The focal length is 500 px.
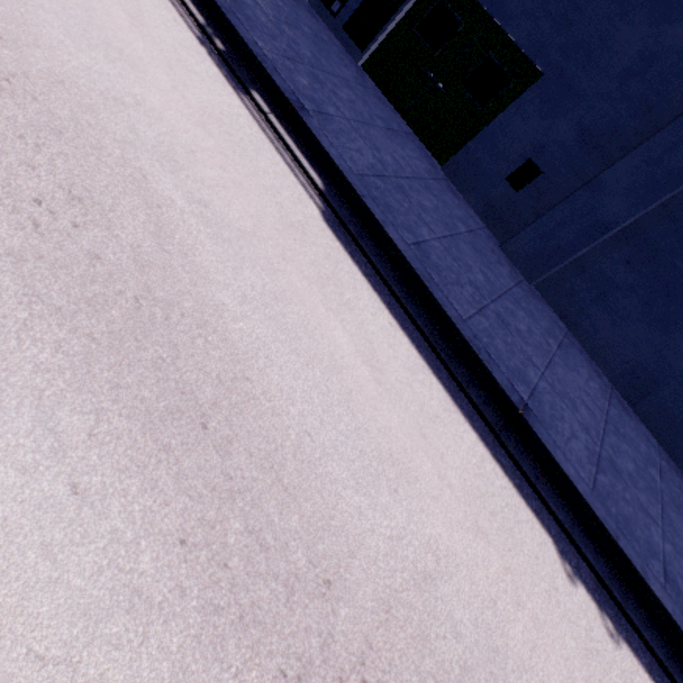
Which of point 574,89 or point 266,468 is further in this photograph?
point 574,89

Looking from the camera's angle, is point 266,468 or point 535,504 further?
point 535,504

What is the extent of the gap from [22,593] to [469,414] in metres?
4.77

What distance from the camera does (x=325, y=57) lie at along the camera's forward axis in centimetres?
925

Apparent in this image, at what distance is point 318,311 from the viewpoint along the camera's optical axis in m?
4.95

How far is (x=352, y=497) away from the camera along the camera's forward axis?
3950 millimetres

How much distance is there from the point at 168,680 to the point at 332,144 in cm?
628

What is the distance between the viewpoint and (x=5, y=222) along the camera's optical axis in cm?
298

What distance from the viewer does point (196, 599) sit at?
2.72 metres

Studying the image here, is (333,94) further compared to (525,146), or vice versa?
(525,146)

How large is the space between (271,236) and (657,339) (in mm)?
7633

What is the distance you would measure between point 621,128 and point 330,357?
7.38m

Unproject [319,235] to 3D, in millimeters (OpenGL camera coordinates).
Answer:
(-281, 1273, -5819)

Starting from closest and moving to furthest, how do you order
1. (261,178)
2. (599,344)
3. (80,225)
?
(80,225) → (261,178) → (599,344)

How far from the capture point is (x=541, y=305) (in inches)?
383

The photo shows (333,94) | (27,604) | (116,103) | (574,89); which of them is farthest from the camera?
(574,89)

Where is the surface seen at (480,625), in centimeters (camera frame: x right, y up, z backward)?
(105, -219, -423)

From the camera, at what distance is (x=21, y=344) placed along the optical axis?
8.81 feet

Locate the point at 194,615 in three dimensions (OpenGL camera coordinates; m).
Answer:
(-0.78, -1.42, -2.67)

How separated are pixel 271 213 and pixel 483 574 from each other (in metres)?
3.98

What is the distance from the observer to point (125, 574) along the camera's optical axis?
252 centimetres

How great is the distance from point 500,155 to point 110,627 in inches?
387

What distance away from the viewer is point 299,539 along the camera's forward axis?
340cm
